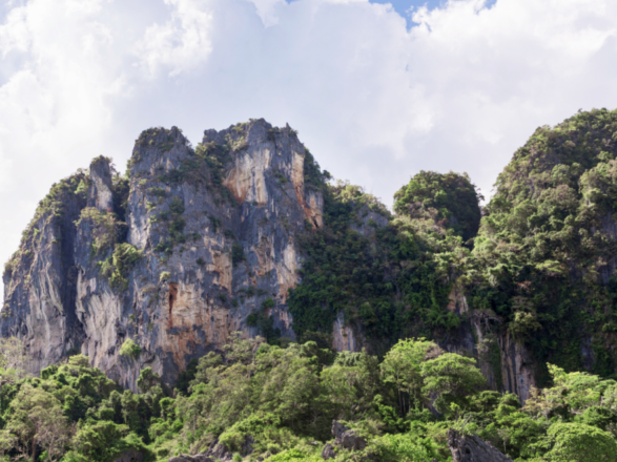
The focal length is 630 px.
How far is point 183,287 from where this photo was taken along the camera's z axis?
208 feet

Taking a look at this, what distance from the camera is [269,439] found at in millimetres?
40970

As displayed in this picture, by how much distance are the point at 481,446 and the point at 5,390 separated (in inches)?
1868

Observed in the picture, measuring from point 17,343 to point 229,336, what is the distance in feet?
90.9

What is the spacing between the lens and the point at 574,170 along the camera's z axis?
218ft

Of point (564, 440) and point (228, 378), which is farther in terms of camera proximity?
point (228, 378)

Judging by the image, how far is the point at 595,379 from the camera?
4256 cm

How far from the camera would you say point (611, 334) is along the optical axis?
2141 inches

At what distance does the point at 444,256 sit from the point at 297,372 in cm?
2328

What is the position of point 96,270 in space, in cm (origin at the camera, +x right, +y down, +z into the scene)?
(-2396, 441, 6834)

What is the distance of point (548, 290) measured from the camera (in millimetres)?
58863

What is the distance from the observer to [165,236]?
65799 millimetres

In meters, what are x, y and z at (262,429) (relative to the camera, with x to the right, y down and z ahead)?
(-3.19, 13.62, 42.20)

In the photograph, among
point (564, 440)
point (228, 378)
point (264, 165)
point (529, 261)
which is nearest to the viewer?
point (564, 440)

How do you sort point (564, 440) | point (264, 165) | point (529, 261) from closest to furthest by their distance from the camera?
point (564, 440)
point (529, 261)
point (264, 165)

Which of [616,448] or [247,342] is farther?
[247,342]

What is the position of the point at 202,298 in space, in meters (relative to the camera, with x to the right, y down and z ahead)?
(-11.02, 7.01, 63.84)

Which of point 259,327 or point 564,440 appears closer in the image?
point 564,440

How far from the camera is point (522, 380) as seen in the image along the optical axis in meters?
55.8

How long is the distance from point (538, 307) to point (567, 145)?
2005 cm

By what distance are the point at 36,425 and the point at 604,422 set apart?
42292mm

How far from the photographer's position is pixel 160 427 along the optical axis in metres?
53.3

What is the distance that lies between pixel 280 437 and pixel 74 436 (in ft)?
62.4
